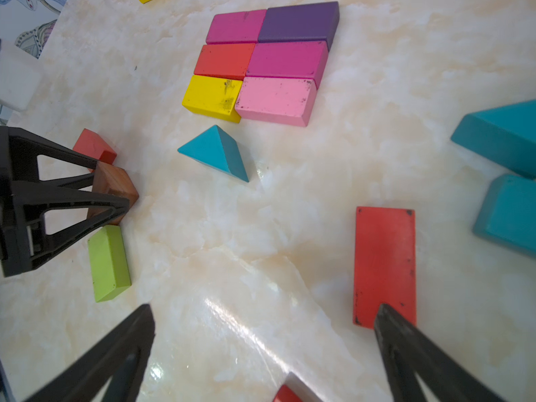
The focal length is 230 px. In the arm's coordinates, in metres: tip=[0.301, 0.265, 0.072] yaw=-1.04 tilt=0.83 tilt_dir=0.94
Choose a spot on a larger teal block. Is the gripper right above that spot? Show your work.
Larger teal block: pixel (526, 137)
Spot straight below the gripper: (301, 299)
Offset right in the image ≈ 0.111 m
Offset up in the image ≈ 0.072 m
Image right, in the arm's axes = (cos(yaw), sin(yaw)) = (cos(-1.04), sin(-1.04)) = (0.506, -0.862)
Image up, in the arm's axes = (-sin(yaw), cos(yaw)) = (0.862, 0.506)
Move = offset right × image right + offset up × image up = 0.111 × (0.506, -0.862) + 0.072 × (0.862, 0.506) = (0.118, -0.059) m
Goal = tip + move = (0.301, 0.265) + (0.118, -0.059) = (0.419, 0.206) m
Length of the move = √(0.118² + (-0.059)²) = 0.132 m
Lined up (within 0.02 m)? 0.132 ≥ 0.02, so no
